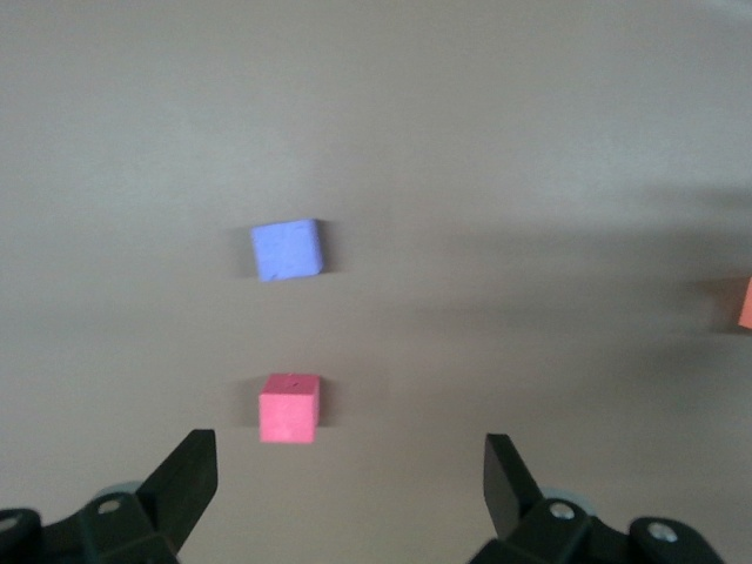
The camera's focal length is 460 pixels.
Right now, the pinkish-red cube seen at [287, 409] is 37.0 centimetres from the gripper tips.
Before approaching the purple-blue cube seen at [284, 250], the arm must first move 9.0 centimetres to the left and 7.2 centimetres up.
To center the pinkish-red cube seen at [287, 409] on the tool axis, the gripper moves 9.5 centimetres to the left and 10.6 centimetres down.
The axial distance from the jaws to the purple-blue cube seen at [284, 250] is 32.3 centimetres.
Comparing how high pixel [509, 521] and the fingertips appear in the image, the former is lower.
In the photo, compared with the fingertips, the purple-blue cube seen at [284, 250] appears higher.
